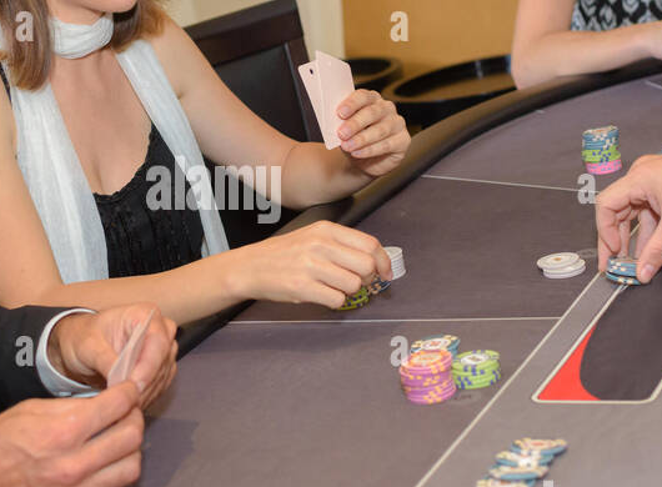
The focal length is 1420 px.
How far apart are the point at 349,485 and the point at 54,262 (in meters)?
0.86

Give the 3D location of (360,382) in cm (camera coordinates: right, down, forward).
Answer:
(3, 15, 148)

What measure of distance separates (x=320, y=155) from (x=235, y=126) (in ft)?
0.78

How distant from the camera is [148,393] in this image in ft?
4.67

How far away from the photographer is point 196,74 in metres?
2.51

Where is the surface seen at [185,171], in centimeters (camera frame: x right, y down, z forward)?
(-25, -12, 242)

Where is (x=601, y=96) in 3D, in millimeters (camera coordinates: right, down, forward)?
(495, -270, 2655)

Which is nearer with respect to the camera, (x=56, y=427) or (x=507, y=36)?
(x=56, y=427)

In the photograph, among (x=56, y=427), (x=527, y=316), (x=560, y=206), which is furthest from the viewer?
(x=560, y=206)

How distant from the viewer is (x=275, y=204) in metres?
2.57

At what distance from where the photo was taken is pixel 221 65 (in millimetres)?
2834

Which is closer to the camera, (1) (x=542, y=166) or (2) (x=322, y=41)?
(1) (x=542, y=166)

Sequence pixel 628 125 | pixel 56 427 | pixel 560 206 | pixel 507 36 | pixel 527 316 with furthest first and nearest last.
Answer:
pixel 507 36 > pixel 628 125 > pixel 560 206 > pixel 527 316 > pixel 56 427

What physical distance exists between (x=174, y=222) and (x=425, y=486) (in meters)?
1.24

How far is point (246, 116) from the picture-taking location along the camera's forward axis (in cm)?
256

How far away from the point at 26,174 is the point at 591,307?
3.13 feet

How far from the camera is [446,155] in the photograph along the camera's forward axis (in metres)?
2.43

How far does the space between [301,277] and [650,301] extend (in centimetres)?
40

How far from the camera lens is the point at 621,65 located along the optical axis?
2742 mm

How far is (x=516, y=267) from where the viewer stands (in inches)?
70.2

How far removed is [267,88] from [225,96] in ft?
1.27

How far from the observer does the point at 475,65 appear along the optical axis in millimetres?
4081

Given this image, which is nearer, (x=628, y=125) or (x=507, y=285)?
(x=507, y=285)
